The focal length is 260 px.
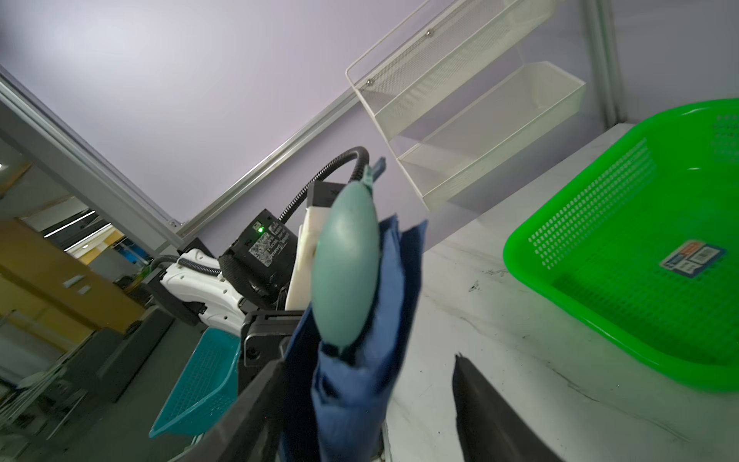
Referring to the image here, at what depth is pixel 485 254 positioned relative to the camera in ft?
1.821

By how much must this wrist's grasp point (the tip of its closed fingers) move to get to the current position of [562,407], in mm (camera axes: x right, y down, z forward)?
(242, 160, 221)

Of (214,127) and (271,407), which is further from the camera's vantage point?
(214,127)

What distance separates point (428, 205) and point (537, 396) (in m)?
0.319

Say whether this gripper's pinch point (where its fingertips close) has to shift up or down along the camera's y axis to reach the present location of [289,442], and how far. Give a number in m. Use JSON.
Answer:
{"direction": "down", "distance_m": 0.020}

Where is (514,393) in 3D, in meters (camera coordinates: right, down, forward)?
(0.205, 0.217, 0.353)

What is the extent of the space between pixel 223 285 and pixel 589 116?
82.2 centimetres

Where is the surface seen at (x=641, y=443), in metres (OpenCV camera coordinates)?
(0.281, 0.209, 0.262)

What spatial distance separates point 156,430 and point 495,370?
0.773m

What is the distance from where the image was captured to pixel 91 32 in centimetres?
47.9

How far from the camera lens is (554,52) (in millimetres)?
560

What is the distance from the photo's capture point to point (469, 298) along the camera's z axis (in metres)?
0.503

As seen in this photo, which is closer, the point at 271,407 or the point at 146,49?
the point at 271,407

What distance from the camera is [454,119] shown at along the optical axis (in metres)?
0.571

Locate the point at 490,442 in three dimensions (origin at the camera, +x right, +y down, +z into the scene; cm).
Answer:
(3.2, 5.3, 6.7)

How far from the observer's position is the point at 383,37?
0.507m

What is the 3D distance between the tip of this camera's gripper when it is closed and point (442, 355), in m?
0.419

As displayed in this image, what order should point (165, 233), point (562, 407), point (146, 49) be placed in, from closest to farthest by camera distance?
1. point (562, 407)
2. point (146, 49)
3. point (165, 233)

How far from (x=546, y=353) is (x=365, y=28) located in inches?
23.79

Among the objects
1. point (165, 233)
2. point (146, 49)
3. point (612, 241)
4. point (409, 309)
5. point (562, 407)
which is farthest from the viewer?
point (165, 233)

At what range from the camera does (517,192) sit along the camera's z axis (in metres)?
0.632

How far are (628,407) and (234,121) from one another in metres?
0.746

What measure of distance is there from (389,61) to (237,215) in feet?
1.572

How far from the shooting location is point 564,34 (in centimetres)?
54.7

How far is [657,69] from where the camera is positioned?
1.628ft

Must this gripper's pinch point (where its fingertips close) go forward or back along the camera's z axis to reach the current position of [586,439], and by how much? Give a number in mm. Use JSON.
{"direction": "forward", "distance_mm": 192}

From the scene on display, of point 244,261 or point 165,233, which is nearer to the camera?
point 244,261
